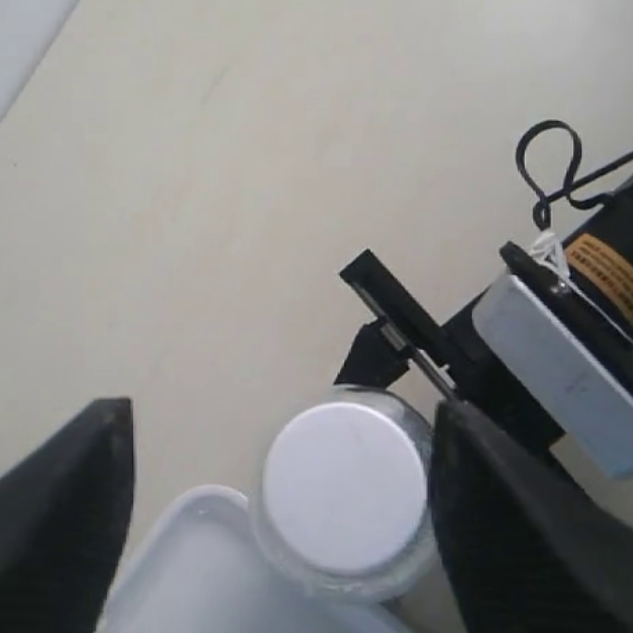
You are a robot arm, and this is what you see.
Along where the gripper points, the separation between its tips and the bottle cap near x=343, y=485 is 3.3 centimetres.
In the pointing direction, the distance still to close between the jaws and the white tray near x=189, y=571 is 19.1 centimetres.
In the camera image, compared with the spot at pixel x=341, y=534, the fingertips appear higher.
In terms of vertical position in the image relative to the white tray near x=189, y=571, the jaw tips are further up.
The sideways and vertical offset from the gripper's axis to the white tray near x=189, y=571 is 5.2 centimetres left and 21.2 centimetres down.
